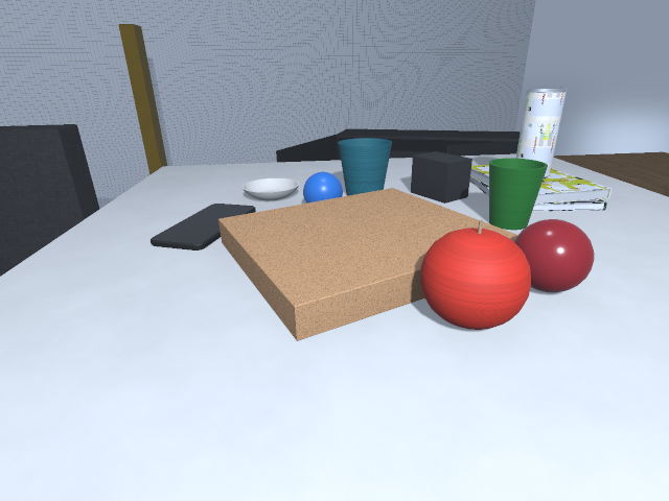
Estimate depth: the box at (340, 255). Measure in cm. Around 38.2 centimeters.
Camera distance of point (106, 266)? Measure in cm. Around 44.4 centimeters.
How far does the camera sit from the cup at (364, 164)? Measure in cm. Around 62.1 centimeters.
Next, the distance between point (343, 216) and the phone at (199, 228). Measure in cm. Around 19.2 centimeters.
Point (45, 218) — depth? Measure in cm. Around 140.0 centimeters.
what is distance between the cup at (364, 164) and the box at (340, 255)
Measure in cm. Around 27.8 centimeters.
How far into the scene is the bowl at (271, 187), counting from the camera? Measure in cm. Around 70.4 centimeters.
Which is nearer in depth, the phone at (199, 228) or point (444, 453)? Point (444, 453).
